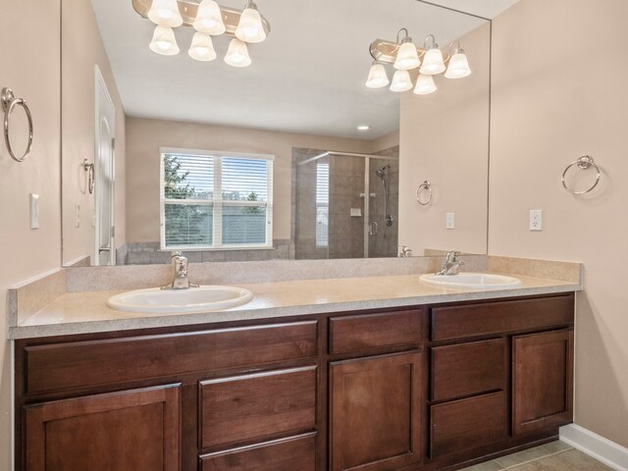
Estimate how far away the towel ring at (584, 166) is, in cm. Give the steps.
Opposite edges: (564, 188), (597, 165)
Actual size ≈ 20.5 cm
Size in pixels = √((597 − 564)² + (188 − 165)²) = 40 px
Focal length ≈ 390 px
Depth = focal length × actual size / size in pixels = 390 × 20.5 / 40 = 199.9 cm
